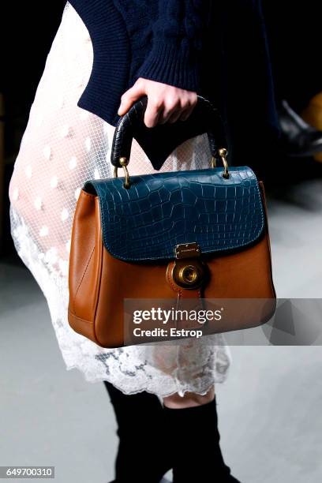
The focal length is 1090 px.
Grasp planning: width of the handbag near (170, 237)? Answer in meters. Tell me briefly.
The handbag near (170, 237): about 0.34m.
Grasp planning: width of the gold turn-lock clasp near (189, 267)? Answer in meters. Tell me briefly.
The gold turn-lock clasp near (189, 267): about 0.05m.
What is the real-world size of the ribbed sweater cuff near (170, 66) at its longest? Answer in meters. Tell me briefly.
close to 0.08m
